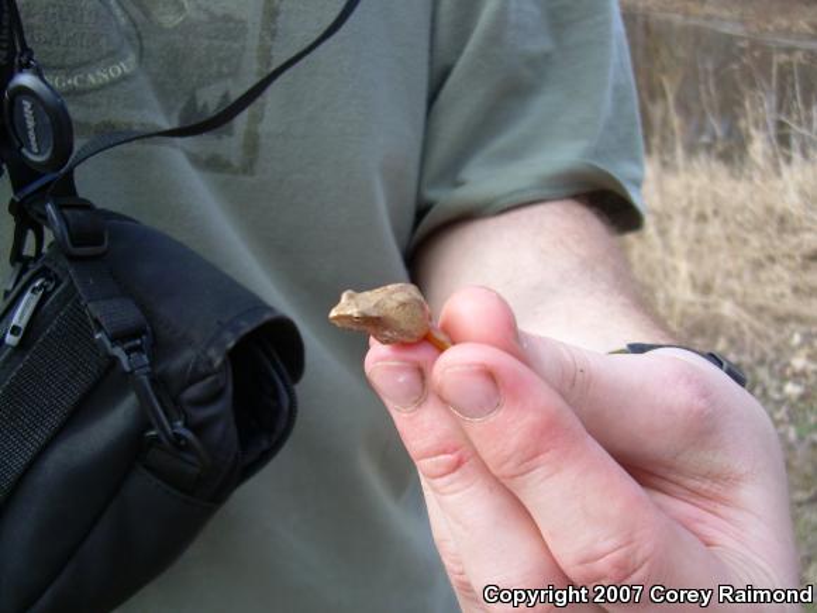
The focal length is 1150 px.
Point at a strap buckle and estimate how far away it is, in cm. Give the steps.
Pixel: (148, 395)
Opposite edges: (102, 330), (202, 467)
Apparent size = √((202 - 102)² + (467 - 330)²) = 170 px
True size ≈ 7.0 cm
Depth = focal length × true size / apparent size = 1150 × 7.0 / 170 = 47.4 cm
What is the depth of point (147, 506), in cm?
49.3
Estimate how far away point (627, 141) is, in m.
0.661
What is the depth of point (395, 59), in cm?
62.1
